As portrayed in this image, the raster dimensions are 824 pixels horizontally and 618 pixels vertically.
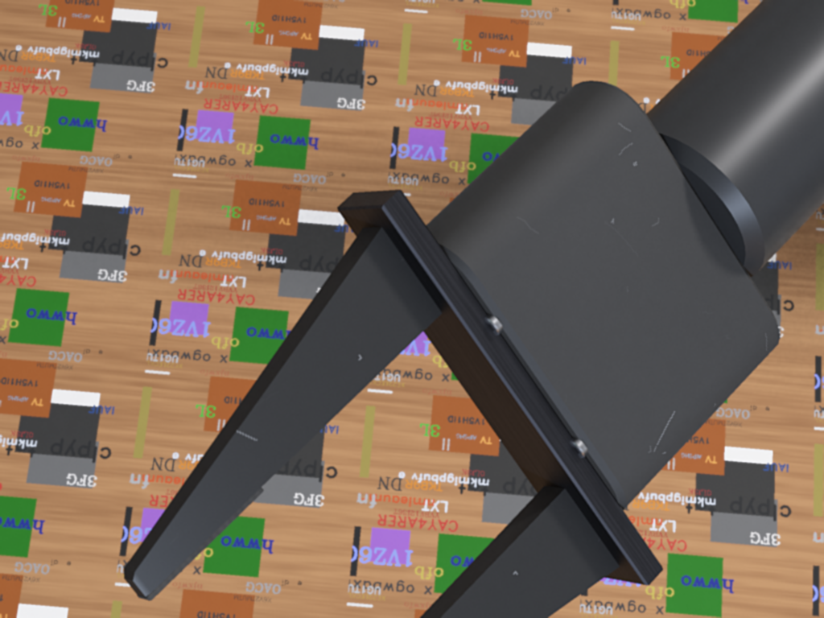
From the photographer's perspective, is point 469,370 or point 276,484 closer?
point 469,370

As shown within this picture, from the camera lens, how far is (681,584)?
5.308 ft

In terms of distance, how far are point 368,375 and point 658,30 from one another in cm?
135.8

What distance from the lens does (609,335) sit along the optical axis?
0.501 meters

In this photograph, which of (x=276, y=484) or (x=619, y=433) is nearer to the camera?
(x=619, y=433)

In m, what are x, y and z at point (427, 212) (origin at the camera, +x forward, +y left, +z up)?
(1.734, -0.012, 0.071)

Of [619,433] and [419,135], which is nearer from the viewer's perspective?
[619,433]

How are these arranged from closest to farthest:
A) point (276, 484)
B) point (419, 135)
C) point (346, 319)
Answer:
point (346, 319) < point (276, 484) < point (419, 135)

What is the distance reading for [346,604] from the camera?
1.606 metres

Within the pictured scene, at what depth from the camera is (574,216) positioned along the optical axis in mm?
496

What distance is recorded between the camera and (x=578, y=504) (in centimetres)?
50.6

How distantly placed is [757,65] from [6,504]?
1.180m

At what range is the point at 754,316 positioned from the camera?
0.522 m

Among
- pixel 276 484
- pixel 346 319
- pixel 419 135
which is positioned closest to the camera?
pixel 346 319

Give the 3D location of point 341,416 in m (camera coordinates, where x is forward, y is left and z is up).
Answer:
(1.664, 0.050, -0.076)

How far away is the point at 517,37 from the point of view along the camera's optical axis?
1.799m

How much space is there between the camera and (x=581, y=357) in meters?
0.498

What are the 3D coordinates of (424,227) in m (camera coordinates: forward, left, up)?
(0.481, -0.003, 0.017)

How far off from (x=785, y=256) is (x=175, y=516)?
1309 mm

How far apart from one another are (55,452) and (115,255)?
15.8 cm

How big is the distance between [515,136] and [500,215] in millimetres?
1280

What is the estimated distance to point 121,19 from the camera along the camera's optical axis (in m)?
1.797

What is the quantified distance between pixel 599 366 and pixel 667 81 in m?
1.308
